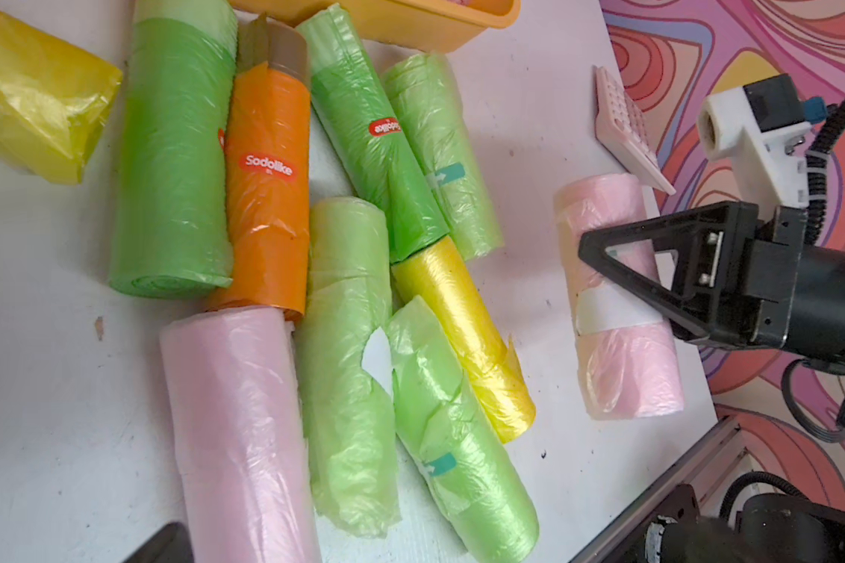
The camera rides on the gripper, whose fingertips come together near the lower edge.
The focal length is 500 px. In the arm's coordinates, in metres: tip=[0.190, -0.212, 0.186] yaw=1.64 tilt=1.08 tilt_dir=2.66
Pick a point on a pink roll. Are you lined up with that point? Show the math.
Pink roll: pixel (241, 455)
Going straight down, the gripper lands at: (150, 514)
Error right in the image ~ 0.016 m
Error up in the image ~ 0.021 m
Image right, in the arm's axes = (cos(yaw), sin(yaw)) = (cos(1.64), sin(1.64)) = (-0.069, 0.998)
Image up, in the arm's axes = (-sin(yaw), cos(yaw)) = (-0.998, -0.069)
Move = error right * image right + error up * image up = 0.016 * (-0.069, 0.998) + 0.021 * (-0.998, -0.069) = (-0.022, 0.015) m
New position = tip + move = (0.190, -0.212) + (-0.022, 0.015) = (0.168, -0.197) m
Distance to move = sqrt((-0.022)**2 + 0.015**2) = 0.027 m
Lined up (within 0.02 m)? 0.027 >= 0.02, so no
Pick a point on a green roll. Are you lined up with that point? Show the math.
Green roll: pixel (445, 430)
Going straight down, the gripper lands at: (150, 514)
Error right in the image ~ 0.131 m
Error up in the image ~ 0.036 m
Image right, in the arm's axes = (cos(yaw), sin(yaw)) = (cos(1.64), sin(1.64)) = (-0.069, 0.998)
Image up, in the arm's axes = (-sin(yaw), cos(yaw)) = (-0.998, -0.069)
Move = error right * image right + error up * image up = 0.131 * (-0.069, 0.998) + 0.036 * (-0.998, -0.069) = (-0.045, 0.128) m
New position = tip + move = (0.190, -0.212) + (-0.045, 0.128) = (0.145, -0.084) m
Distance to move = sqrt((-0.045)**2 + 0.128**2) = 0.136 m
Lined up (within 0.02 m)? 0.136 >= 0.02, so no
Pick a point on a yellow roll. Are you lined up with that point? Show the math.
Yellow roll: pixel (430, 278)
Going straight down, the gripper lands at: (150, 514)
Error right in the image ~ 0.125 m
Error up in the image ~ 0.121 m
Image right, in the arm's axes = (cos(yaw), sin(yaw)) = (cos(1.64), sin(1.64)) = (-0.069, 0.998)
Image up, in the arm's axes = (-sin(yaw), cos(yaw)) = (-0.998, -0.069)
Move = error right * image right + error up * image up = 0.125 * (-0.069, 0.998) + 0.121 * (-0.998, -0.069) = (-0.129, 0.116) m
New position = tip + move = (0.190, -0.212) + (-0.129, 0.116) = (0.061, -0.096) m
Distance to move = sqrt((-0.129)**2 + 0.116**2) = 0.173 m
Lined up (within 0.02 m)? 0.173 >= 0.02, so no
